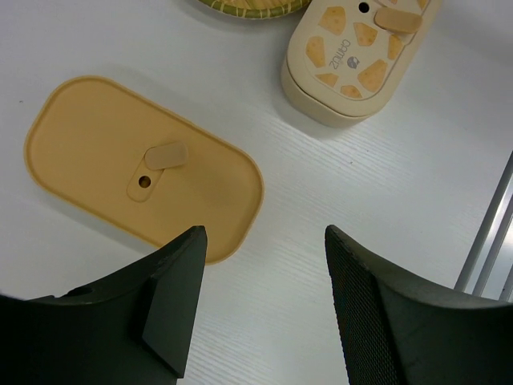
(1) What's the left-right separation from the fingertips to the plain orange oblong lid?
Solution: 101 mm left.
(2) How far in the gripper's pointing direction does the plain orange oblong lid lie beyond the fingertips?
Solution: Approx. 98 mm.
